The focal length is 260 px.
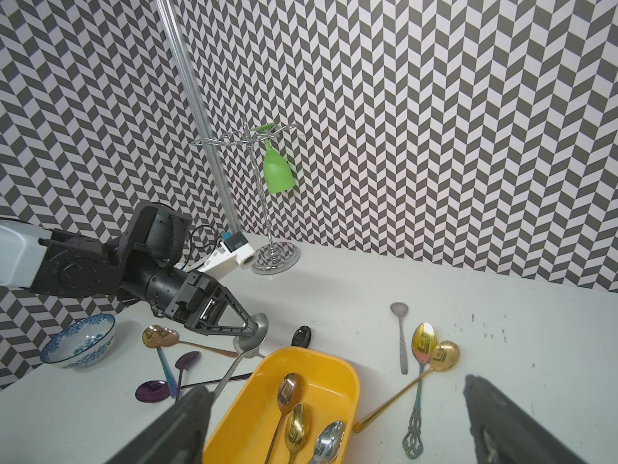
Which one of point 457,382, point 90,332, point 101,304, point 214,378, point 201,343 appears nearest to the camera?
point 457,382

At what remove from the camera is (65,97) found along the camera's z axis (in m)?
0.615

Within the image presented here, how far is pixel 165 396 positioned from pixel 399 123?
2.189 feet

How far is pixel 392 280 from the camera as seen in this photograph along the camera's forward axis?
621 millimetres

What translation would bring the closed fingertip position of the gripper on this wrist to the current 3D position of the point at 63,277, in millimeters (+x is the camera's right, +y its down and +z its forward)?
(-264, -10, 195)

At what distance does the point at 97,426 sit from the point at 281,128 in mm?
660

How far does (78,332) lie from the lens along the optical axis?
1.927ft

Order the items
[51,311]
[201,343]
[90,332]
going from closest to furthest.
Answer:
[201,343], [90,332], [51,311]

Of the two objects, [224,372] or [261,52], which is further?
[261,52]

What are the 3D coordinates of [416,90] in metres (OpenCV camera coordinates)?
(0.223, -0.269, 0.527)

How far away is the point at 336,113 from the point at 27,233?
1.859 ft

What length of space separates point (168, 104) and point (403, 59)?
66.0 centimetres

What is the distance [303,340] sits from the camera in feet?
1.592

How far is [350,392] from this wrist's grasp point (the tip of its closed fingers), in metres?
0.336

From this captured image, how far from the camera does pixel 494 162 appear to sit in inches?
20.02

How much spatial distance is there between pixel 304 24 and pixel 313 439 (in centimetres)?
72.7

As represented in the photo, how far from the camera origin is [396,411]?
364 millimetres

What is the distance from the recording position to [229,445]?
343 millimetres

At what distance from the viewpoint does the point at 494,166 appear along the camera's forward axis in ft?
1.676

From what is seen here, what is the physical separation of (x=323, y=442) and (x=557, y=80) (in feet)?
2.102

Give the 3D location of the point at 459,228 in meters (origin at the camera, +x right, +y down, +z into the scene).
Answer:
(0.358, -0.008, 0.591)

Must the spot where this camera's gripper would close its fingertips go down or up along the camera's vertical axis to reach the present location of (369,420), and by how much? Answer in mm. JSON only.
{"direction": "down", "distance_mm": 199}

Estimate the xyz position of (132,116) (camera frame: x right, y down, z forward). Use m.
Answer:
(-0.463, -0.282, 0.726)

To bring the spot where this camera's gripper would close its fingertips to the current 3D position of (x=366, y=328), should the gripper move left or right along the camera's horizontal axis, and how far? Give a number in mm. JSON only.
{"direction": "right", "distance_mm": 111}

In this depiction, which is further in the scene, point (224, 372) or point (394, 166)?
point (394, 166)

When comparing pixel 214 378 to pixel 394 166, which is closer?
pixel 214 378

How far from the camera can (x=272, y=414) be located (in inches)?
15.29
